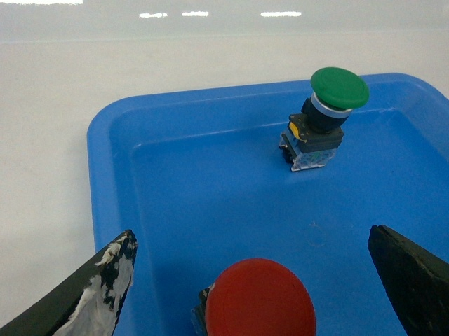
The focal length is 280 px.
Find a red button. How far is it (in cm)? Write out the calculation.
Location: (256, 299)
Edge pixels: (208, 297), (309, 297)
Size in the image = 309 - 208 = 101 px
Actual size ≈ 3.7 cm
Distance from the camera = focal length × actual size / size in the image = 280 × 3.7 / 101 = 10.3 cm
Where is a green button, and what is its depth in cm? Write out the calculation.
Location: (339, 87)
Edge pixels: (311, 79), (368, 96)
Size in the image = √((368 - 311)² + (96 - 79)²) = 59 px
Actual size ≈ 3.8 cm
Distance from the camera = focal length × actual size / size in the image = 280 × 3.8 / 59 = 18.0 cm
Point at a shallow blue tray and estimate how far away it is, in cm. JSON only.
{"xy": [191, 173], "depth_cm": 21.3}
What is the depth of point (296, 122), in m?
0.201
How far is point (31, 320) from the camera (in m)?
0.061
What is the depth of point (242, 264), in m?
0.104
